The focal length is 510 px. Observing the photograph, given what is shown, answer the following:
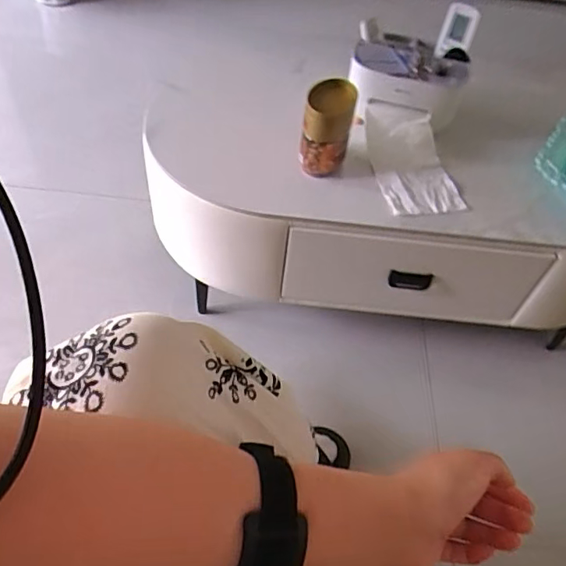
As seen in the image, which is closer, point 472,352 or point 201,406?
point 201,406

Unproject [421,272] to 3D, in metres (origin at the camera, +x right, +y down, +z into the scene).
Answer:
(0.236, -0.018, 0.877)

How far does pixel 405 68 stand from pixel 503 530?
2.517 feet

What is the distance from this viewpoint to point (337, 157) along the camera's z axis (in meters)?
0.847

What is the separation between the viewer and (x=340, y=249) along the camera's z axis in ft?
2.807

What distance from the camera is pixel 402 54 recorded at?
3.027 ft

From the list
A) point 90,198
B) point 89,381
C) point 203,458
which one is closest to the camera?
point 203,458

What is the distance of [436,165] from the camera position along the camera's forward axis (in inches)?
35.20

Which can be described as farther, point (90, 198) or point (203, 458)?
point (90, 198)

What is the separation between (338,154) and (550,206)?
378 millimetres

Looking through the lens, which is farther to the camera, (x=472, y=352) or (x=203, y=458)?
(x=472, y=352)

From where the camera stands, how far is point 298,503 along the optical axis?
27.2cm

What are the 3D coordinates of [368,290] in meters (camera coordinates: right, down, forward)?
(0.153, 0.013, 0.921)

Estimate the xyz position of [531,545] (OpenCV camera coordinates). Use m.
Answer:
(0.422, 0.446, 0.873)

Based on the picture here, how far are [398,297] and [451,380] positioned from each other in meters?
0.229

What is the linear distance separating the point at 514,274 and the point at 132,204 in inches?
36.17

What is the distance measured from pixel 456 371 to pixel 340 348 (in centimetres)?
23.6

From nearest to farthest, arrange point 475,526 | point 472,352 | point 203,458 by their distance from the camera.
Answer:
point 203,458 < point 475,526 < point 472,352

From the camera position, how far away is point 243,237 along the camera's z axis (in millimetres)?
865

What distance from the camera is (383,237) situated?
2.725 feet

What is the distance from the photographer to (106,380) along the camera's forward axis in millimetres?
306

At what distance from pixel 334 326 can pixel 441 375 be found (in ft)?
0.766

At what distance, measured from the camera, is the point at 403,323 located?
3.329 feet
